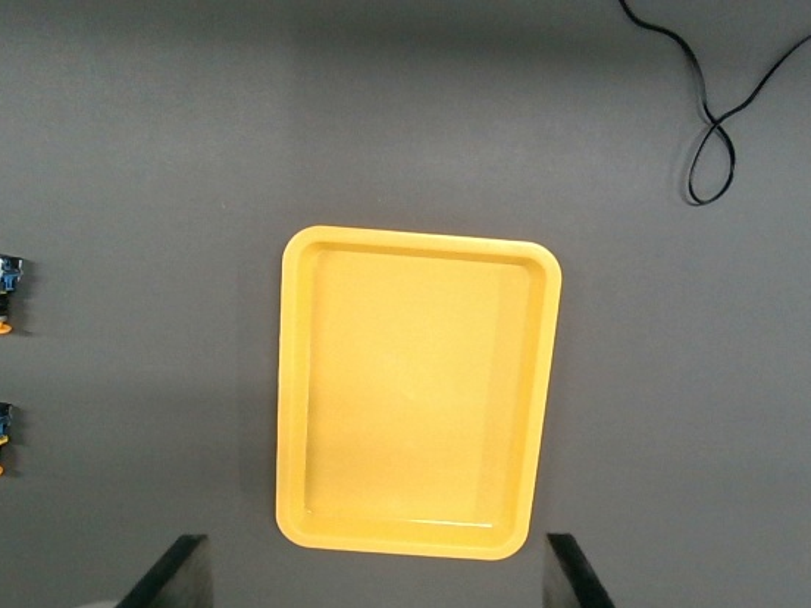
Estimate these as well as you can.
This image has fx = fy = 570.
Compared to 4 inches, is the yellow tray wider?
yes
